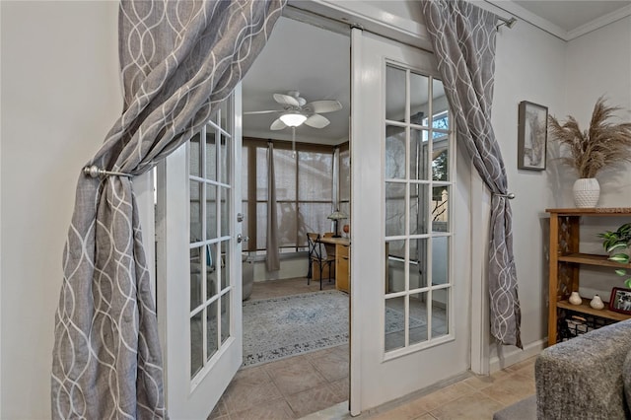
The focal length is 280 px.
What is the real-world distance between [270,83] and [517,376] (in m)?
3.34

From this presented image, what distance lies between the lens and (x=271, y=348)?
2.38 metres

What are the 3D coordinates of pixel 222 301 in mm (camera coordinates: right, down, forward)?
(-564, 552, 1720)

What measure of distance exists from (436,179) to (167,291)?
166cm

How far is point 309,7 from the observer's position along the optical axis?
1.40m

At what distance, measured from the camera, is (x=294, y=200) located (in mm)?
5168

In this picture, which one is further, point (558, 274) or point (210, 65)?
point (558, 274)

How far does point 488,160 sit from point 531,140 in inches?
25.6

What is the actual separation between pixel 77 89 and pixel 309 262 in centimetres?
417

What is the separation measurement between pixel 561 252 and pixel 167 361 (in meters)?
2.76

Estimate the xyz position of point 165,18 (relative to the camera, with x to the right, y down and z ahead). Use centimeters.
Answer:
(-57, -73, 108)

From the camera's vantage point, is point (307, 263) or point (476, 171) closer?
point (476, 171)

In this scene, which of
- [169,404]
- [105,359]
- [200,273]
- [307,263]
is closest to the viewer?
[105,359]

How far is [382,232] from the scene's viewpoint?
5.45 feet

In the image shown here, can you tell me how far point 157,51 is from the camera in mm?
1063

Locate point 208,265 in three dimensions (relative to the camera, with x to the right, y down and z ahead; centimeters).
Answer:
(-59, 31, 156)

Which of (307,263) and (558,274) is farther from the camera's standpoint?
(307,263)

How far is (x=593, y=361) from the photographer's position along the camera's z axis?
733mm

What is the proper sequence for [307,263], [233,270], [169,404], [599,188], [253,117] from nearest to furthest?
[169,404] → [233,270] → [599,188] → [253,117] → [307,263]

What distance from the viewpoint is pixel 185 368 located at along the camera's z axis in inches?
50.8

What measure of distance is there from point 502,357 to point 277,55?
300 centimetres

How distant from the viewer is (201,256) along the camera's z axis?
148 centimetres

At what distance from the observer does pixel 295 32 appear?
2.20 m
